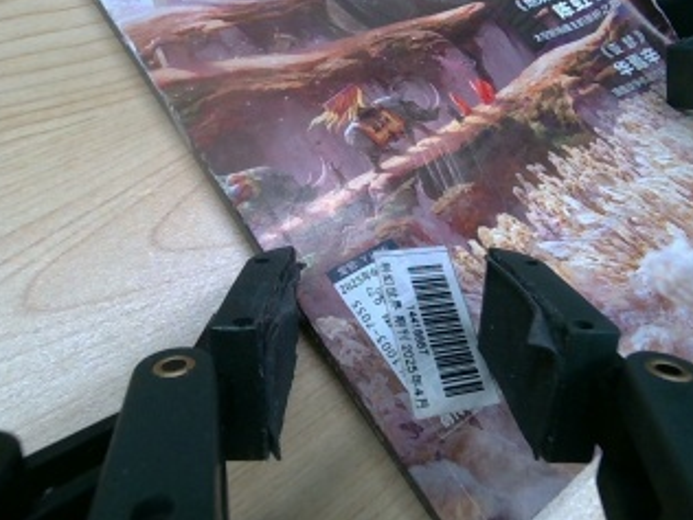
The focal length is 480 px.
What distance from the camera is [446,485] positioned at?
0.087 meters

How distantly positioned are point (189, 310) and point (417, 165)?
6.7cm

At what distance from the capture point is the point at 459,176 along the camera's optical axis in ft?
0.414

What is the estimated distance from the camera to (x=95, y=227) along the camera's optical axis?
0.114 m

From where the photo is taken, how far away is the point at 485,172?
130 millimetres

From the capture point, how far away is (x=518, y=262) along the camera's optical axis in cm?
8.8

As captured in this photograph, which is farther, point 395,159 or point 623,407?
point 395,159

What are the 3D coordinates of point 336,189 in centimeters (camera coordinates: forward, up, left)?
(11.2, 1.6, 0.2)

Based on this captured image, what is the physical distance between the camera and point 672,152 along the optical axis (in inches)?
6.28

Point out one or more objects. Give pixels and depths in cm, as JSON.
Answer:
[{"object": "barcode sticker", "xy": [441, 330], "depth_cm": 9.8}]

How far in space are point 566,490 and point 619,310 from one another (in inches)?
1.79

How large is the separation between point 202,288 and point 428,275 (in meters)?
0.052

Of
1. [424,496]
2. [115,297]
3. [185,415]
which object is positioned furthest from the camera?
[115,297]

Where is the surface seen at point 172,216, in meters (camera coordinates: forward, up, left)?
(0.119, 0.011, 0.044)

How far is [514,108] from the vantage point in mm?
150

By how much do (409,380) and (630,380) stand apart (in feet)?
0.132

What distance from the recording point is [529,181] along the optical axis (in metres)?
0.132

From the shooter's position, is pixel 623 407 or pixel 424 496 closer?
pixel 623 407
